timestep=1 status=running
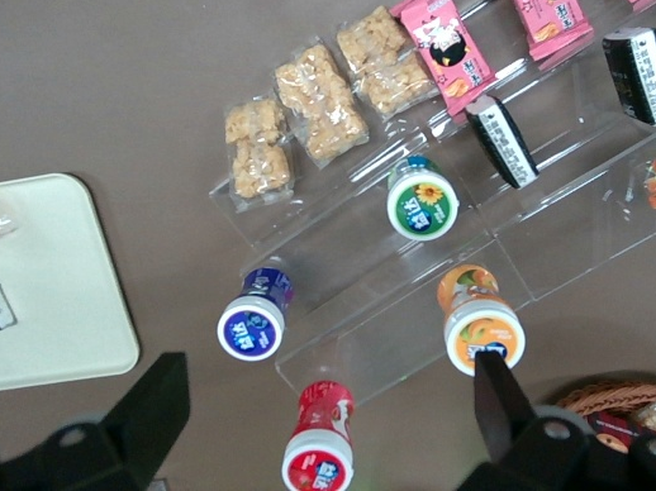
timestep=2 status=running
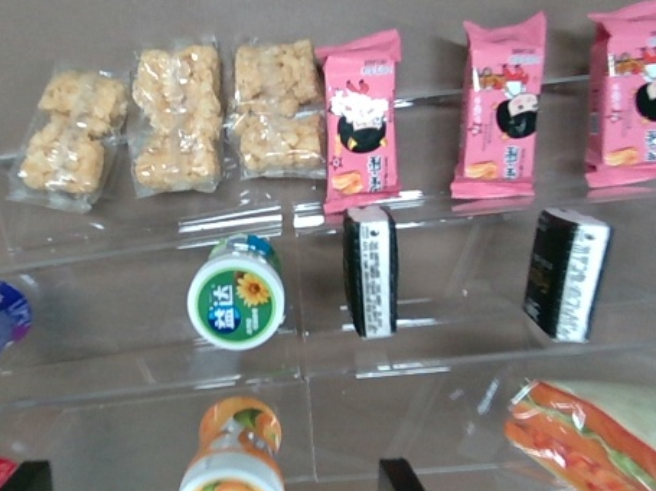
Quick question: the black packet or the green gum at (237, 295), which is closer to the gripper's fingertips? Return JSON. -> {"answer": "green gum"}
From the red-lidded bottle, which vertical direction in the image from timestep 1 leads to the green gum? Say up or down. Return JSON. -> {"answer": "up"}
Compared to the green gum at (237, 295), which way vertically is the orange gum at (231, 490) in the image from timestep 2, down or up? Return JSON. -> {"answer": "down"}
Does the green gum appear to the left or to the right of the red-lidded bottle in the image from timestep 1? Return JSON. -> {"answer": "right"}
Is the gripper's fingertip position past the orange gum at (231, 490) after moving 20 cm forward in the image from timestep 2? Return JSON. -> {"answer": true}
